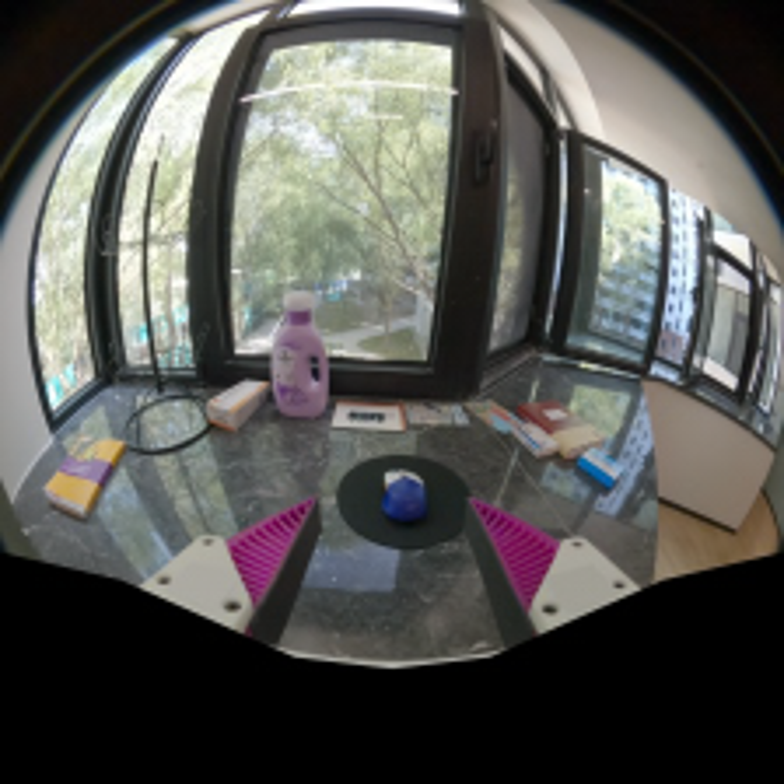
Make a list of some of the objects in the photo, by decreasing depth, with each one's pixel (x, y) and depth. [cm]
white card: [348, 414], 69.9 cm
purple detergent bottle: [295, 341], 60.1 cm
white orange box: [236, 404], 59.9 cm
blue small box: [596, 463], 52.8 cm
black round mat: [358, 495], 47.2 cm
blue ball: [407, 498], 41.7 cm

